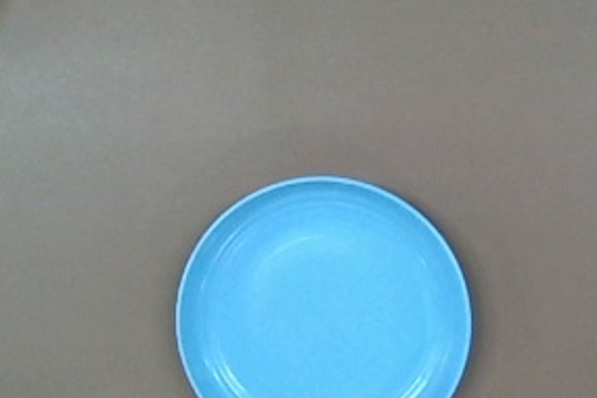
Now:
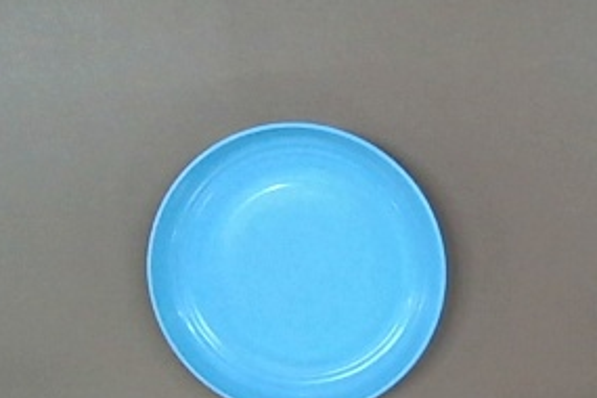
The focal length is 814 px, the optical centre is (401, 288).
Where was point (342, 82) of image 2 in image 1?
[374, 139]
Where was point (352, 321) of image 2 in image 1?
[376, 372]
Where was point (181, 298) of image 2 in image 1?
[207, 345]
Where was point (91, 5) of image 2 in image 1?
[132, 57]
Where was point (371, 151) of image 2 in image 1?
[402, 207]
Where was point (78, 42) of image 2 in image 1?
[118, 92]
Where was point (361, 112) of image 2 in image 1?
[392, 168]
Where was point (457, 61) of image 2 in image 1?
[487, 122]
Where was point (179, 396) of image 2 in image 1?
out of view
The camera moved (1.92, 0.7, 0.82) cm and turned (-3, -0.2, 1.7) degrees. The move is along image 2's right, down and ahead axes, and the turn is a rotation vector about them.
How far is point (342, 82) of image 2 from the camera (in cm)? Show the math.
In image 1: (374, 139)
Lens distortion: small
Without the rotation = (374, 139) rotated by (3, 0.2, -1.7) degrees = (371, 95)
Shift in x = 371 - 342 = 29 px
Pixels from centre = 371 - 401 = -30 px
Depth = (focal length × move right - pixels from centre × move ahead) / shift = (814 × 1.92 - (-30) × 0.82) / 29 = (1562.88 - (-24.6)) / 29 = 1587.48 / 29 = 54.7 cm
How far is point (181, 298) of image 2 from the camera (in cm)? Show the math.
In image 1: (207, 345)
Lens distortion: small
Without the rotation = (207, 345) rotated by (3, 0.2, -1.7) degrees = (212, 308)
Shift in x = 212 - 181 = 31 px
Pixels from centre = 212 - 401 = -189 px
Depth = (focal length × move right - pixels from centre × move ahead) / shift = (814 × 1.92 - (-189) × 0.82) / 31 = (1562.88 - (-154.98)) / 31 = 1717.86 / 31 = 55.4 cm
